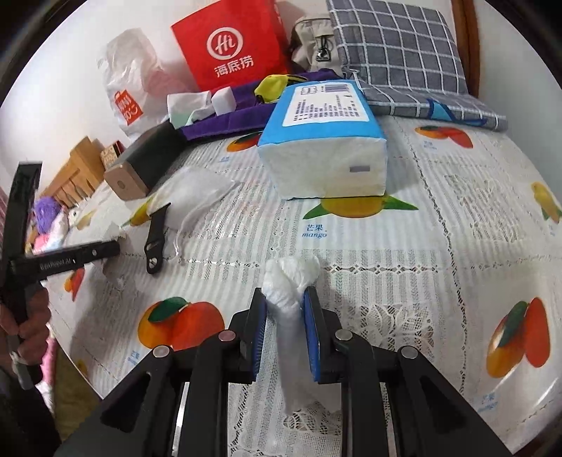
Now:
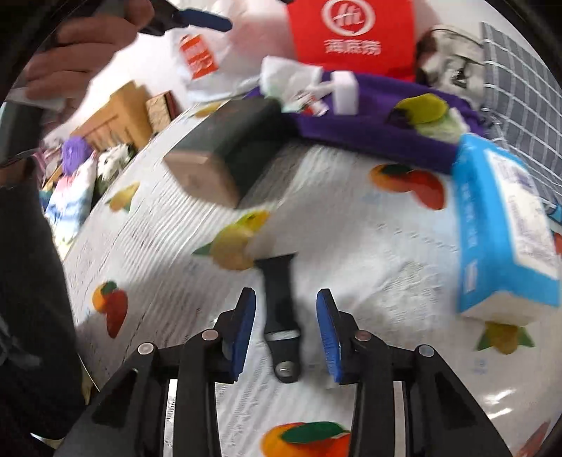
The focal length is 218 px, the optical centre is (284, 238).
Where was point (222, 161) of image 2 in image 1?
[130, 166]
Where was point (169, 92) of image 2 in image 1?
[117, 142]
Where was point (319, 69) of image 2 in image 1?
[208, 92]
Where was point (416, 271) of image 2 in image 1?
[245, 185]
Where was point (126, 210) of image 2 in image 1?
[88, 225]
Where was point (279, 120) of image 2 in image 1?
[172, 134]
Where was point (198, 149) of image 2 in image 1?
[119, 162]
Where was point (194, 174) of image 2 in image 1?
[119, 180]
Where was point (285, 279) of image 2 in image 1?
[163, 217]
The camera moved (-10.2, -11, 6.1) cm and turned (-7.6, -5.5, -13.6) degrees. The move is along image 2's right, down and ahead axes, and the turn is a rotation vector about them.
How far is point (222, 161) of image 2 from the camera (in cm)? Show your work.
Same point in image 1: (130, 166)
Lens distortion: too large to triangulate
Depth by eye ~ 16.4 cm
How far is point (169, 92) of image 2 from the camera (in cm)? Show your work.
Same point in image 1: (117, 142)
Lens distortion: too large to triangulate
Depth by eye ~ 60.2 cm
